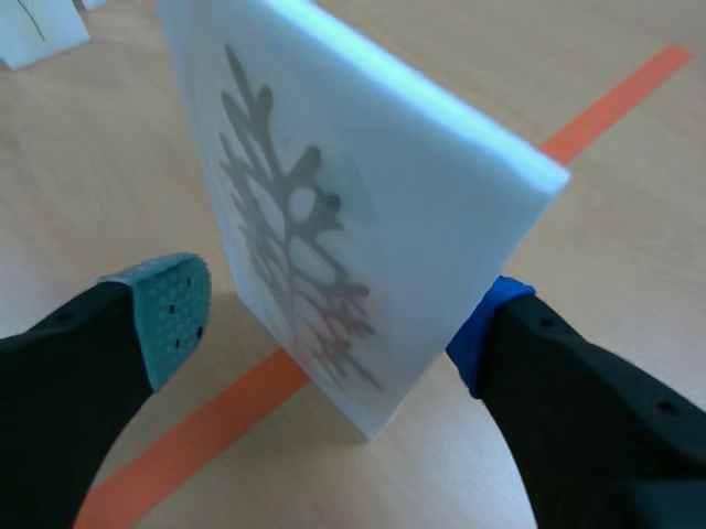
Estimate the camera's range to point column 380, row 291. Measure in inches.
It's 3.8 in away.
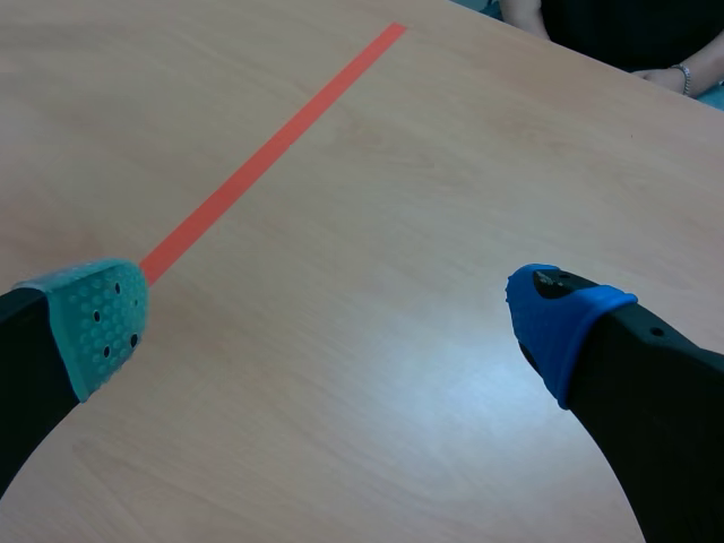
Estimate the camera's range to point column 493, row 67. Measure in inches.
It's 20.0 in away.
